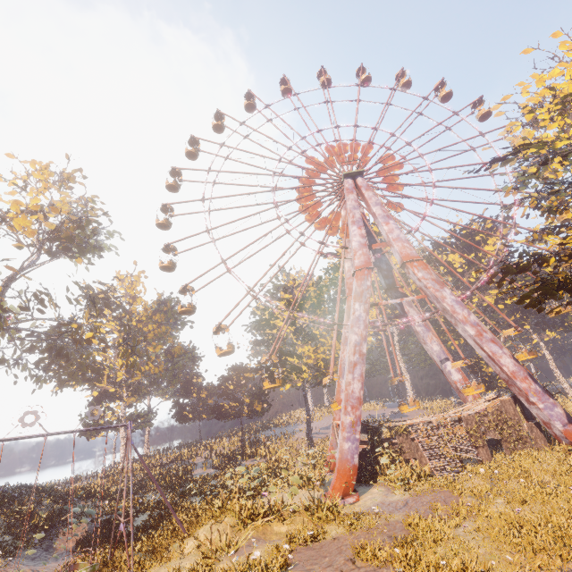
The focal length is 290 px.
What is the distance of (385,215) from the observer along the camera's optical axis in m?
27.1

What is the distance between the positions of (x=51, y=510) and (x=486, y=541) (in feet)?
84.5

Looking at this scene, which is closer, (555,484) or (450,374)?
(555,484)

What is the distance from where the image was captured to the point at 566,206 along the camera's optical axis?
1812 centimetres

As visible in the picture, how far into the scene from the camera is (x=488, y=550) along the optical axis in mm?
9742

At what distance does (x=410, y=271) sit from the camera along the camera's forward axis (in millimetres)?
24328

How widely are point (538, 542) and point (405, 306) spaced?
2043 centimetres

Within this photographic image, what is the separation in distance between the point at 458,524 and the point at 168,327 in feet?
144

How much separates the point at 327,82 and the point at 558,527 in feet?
158

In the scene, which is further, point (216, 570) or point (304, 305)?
point (304, 305)

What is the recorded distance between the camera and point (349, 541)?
11500 millimetres

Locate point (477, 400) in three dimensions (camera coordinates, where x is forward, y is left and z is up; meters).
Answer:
(24.17, -16.20, -9.71)

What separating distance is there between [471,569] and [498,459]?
15.2 m

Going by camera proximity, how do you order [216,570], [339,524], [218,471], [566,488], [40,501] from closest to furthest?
[216,570] < [339,524] < [566,488] < [40,501] < [218,471]

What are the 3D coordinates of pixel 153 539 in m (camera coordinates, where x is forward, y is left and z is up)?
(16.80, 7.79, -14.88)

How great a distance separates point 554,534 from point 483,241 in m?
46.7

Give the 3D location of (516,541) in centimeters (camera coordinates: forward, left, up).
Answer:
(998, -803, -890)

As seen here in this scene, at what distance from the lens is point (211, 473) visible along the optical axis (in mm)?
31719

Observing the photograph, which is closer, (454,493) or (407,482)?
(454,493)

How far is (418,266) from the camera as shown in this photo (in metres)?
24.0

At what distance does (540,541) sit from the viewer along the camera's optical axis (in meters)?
9.55

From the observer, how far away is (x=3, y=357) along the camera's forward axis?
31.6m

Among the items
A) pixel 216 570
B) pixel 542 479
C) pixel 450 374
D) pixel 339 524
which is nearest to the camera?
pixel 216 570
